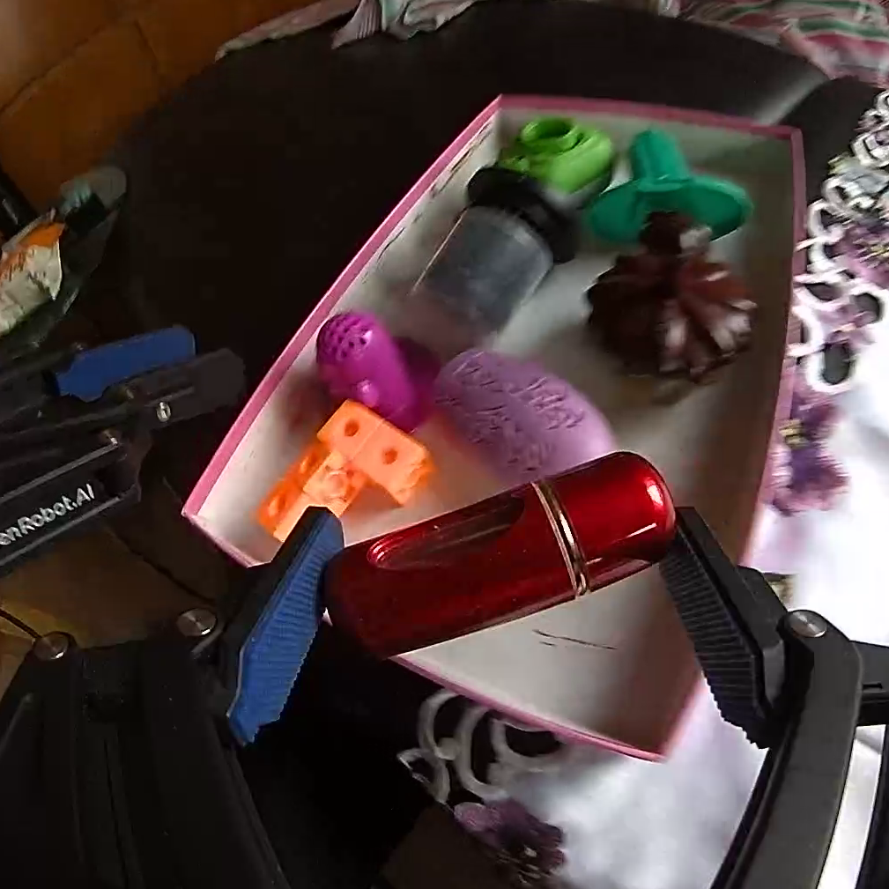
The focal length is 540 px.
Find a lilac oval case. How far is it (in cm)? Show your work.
Location: (528, 419)
Endpoints: (484, 452), (559, 379)
Span in pixels = √((559 - 484)² + (452 - 379)²) = 105 px
Real span ≈ 3.5 cm
Distance from the camera = focal length × real span / span in pixels = 540 × 3.5 / 105 = 18.0 cm
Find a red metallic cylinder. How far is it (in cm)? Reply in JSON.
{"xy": [533, 547], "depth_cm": 9.9}
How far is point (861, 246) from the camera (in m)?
0.232
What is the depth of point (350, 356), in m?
0.196
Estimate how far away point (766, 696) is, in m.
0.061
